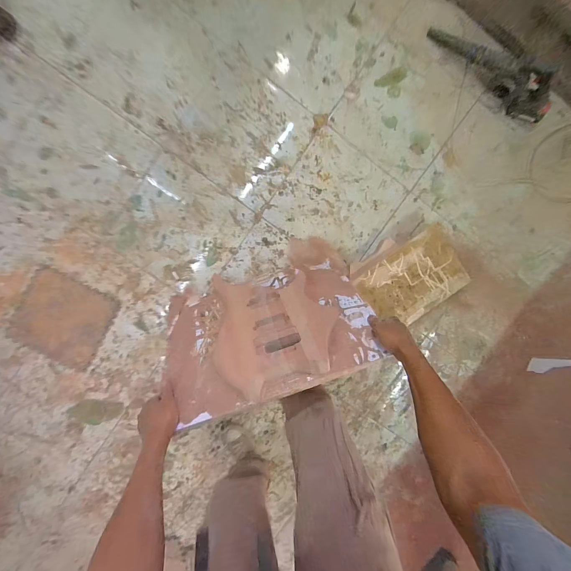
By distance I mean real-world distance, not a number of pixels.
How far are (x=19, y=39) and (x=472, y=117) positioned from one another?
1519mm

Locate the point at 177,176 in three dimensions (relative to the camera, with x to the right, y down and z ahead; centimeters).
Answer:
(-37.7, -38.0, 99.3)

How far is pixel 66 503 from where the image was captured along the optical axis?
1.10 meters

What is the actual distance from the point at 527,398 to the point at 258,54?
1.69 m

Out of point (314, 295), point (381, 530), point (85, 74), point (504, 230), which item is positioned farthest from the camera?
point (504, 230)

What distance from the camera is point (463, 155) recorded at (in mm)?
1051

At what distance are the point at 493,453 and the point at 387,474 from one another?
99.1 cm

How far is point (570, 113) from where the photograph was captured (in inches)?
41.95

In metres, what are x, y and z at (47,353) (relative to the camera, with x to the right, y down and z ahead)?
(-0.856, 0.244, 1.027)

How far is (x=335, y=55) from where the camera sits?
0.98 metres

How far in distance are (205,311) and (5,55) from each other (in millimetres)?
1039

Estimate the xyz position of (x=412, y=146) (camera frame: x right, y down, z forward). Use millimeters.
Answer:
(458, -502, 1031)

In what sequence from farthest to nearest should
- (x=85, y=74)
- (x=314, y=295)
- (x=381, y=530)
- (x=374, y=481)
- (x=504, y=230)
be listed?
1. (x=374, y=481)
2. (x=504, y=230)
3. (x=85, y=74)
4. (x=314, y=295)
5. (x=381, y=530)

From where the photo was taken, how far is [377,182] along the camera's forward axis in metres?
1.05

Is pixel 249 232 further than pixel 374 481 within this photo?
No

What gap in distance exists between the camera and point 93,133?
3.112ft

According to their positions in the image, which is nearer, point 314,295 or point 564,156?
point 314,295

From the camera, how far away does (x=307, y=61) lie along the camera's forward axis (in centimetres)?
97.1

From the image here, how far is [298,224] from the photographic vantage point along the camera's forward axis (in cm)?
104.0

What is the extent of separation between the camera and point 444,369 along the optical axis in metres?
1.15

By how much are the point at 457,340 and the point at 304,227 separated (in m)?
0.75

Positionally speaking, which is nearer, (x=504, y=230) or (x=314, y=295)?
(x=314, y=295)

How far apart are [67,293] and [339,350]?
3.214 ft
